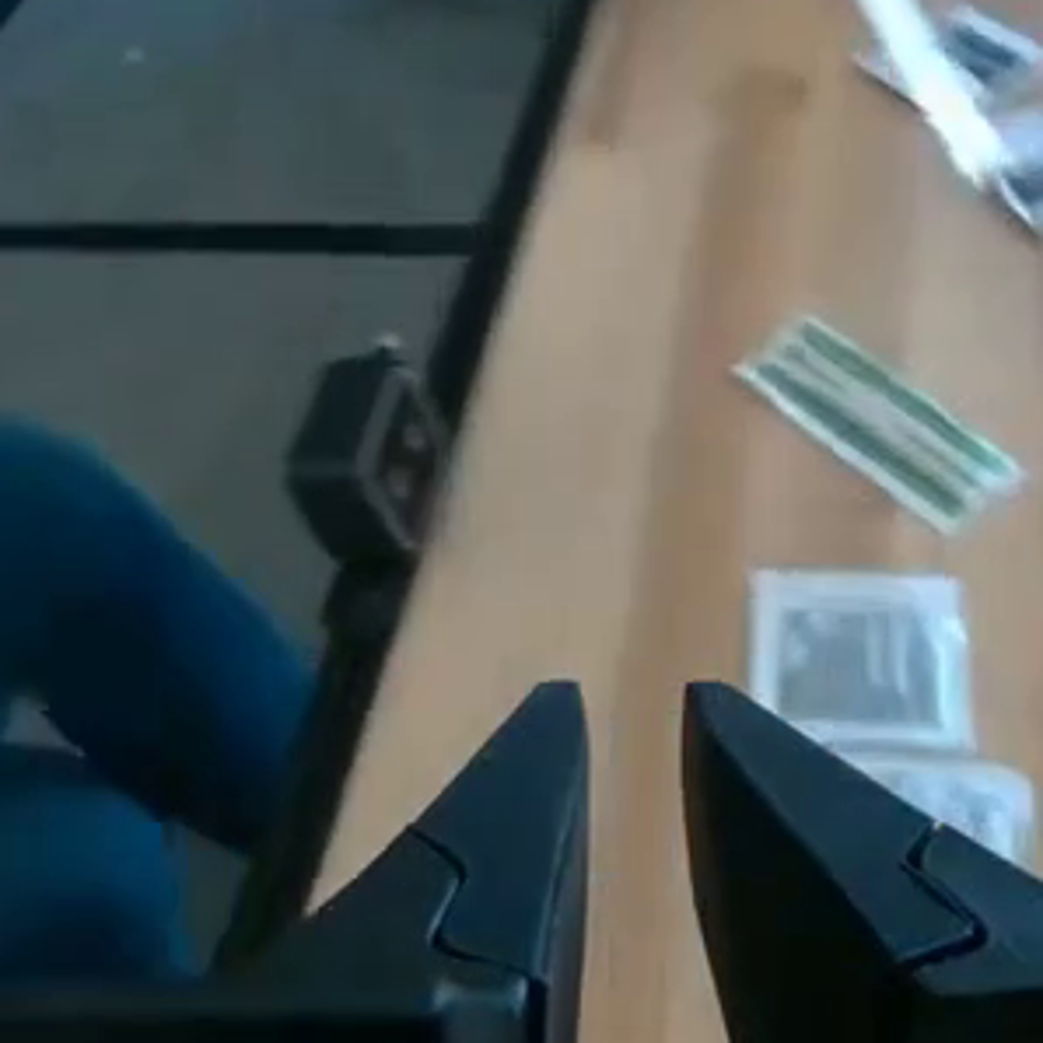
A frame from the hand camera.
Query: Which object, the thin white packet at pixel <859, 645> or the green strip at pixel <820, 411>, has more distance to the camera? Use a full sentence.
Result: Measured from the camera, the farther of the thin white packet at pixel <859, 645> and the green strip at pixel <820, 411> is the green strip.
Query: What's the spatial distance between the thin white packet at pixel <859, 645> and the green strip at pixel <820, 411>? (Unit: inches) Use a full sentence.
Result: The vector from the thin white packet at pixel <859, 645> to the green strip at pixel <820, 411> has a length of 3.4 inches.
Query: Let's figure out how wide the thin white packet at pixel <859, 645> is. (Unit: inches) Use a full sentence.
Result: For the thin white packet at pixel <859, 645>, the width is 2.2 inches.
